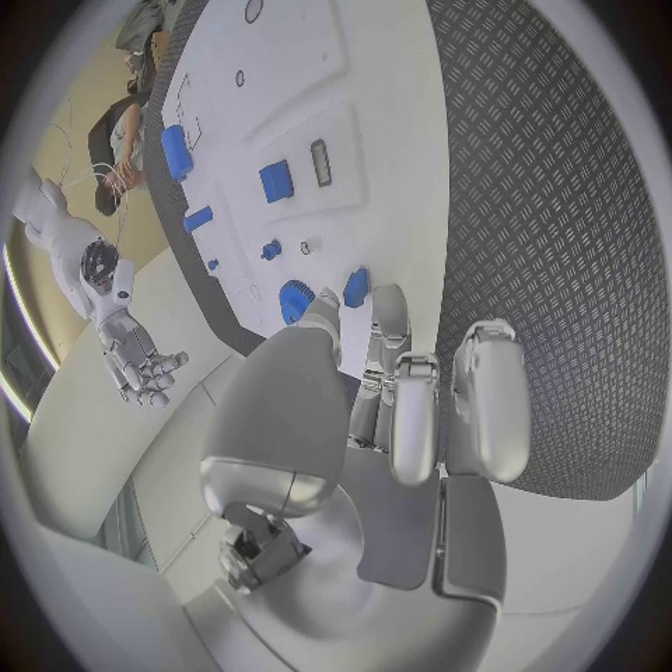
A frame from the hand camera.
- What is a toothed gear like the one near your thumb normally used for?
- It is used to transmit rotation and force between moving parts of a machine.
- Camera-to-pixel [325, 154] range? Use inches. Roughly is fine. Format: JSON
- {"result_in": 4}
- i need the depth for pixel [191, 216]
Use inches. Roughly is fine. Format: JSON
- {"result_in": 7}
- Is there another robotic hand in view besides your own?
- Yes, on the left.
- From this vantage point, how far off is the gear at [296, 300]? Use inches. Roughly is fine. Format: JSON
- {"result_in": 7}
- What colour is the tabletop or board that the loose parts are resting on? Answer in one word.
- White
